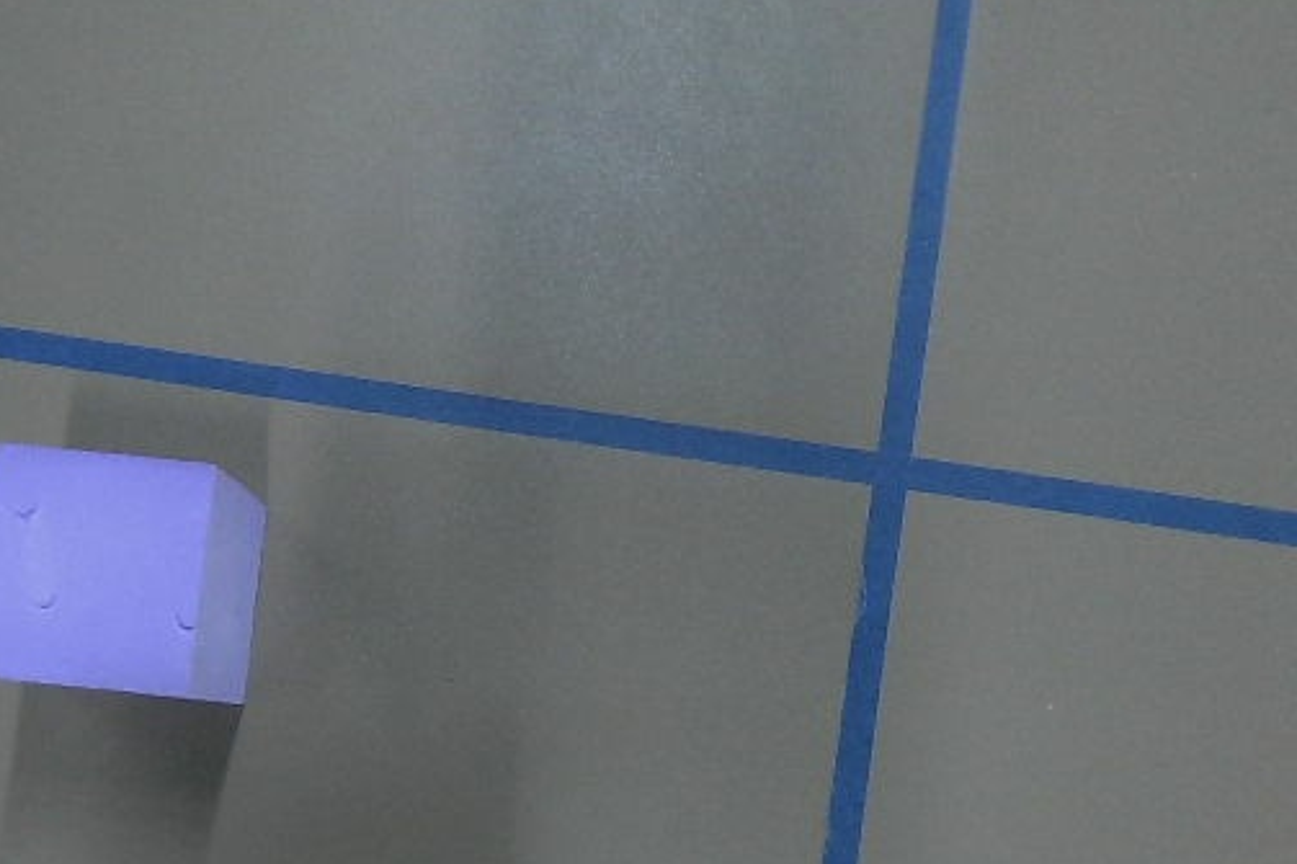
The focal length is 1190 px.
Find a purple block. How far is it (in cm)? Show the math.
Location: (107, 571)
Edge pixels: (98, 689), (123, 455)
Apparent span = sqrt((123 - 98)^2 + (689 - 455)^2) = 235 px
Real span: about 6.0 cm
Depth = focal length * real span / apparent span = 1190 * 6.0 / 235 = 30.4 cm
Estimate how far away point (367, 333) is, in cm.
36.8
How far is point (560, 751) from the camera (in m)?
0.352
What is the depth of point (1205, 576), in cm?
34.9
